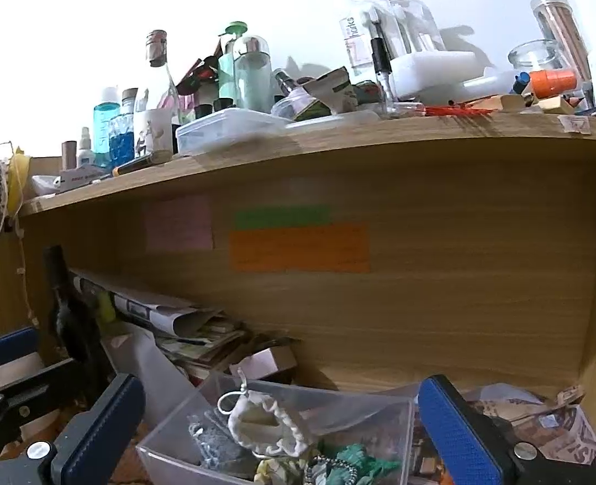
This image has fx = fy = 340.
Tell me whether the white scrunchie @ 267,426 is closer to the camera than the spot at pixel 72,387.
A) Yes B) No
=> B) No
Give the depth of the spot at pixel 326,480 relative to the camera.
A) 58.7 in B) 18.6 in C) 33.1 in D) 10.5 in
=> D) 10.5 in
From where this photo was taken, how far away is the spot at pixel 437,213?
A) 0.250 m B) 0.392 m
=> B) 0.392 m
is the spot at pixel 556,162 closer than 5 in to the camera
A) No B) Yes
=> A) No
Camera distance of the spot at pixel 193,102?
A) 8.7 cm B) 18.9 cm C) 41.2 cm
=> C) 41.2 cm
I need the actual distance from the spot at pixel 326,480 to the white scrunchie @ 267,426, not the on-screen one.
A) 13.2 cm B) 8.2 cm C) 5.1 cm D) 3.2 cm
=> B) 8.2 cm
